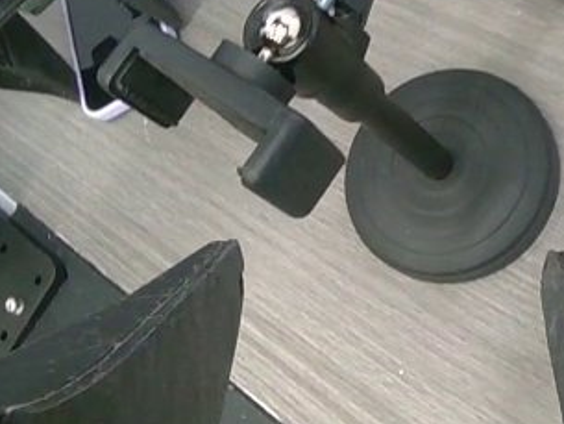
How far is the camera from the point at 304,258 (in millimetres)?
401

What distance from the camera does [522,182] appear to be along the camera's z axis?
0.33 meters

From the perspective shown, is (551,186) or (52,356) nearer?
(52,356)

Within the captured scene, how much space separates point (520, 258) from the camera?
342 millimetres

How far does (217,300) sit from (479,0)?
0.30 meters

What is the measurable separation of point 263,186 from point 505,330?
191 mm

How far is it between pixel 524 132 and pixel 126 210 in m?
0.25

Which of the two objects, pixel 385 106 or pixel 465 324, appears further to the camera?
pixel 465 324

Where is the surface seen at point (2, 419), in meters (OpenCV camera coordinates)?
(-0.024, 0.018, 0.067)

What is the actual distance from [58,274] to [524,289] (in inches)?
11.36

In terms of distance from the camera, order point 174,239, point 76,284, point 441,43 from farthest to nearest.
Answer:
point 76,284
point 174,239
point 441,43

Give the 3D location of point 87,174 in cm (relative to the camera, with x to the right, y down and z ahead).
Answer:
(-12.3, -2.5, 49.3)

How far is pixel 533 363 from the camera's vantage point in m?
0.33

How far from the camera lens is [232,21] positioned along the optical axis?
464mm

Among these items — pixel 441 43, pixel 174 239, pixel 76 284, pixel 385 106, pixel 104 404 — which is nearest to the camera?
pixel 104 404

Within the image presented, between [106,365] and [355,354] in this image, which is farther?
[355,354]

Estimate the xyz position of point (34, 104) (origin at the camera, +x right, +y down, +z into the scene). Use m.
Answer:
(-0.169, -0.075, 0.533)

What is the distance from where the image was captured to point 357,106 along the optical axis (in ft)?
0.83

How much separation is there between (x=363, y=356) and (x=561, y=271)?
10.01 inches

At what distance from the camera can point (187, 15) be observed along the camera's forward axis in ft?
1.58

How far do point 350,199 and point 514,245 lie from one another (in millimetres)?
91

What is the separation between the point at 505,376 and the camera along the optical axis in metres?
0.33

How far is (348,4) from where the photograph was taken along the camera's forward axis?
0.751 feet
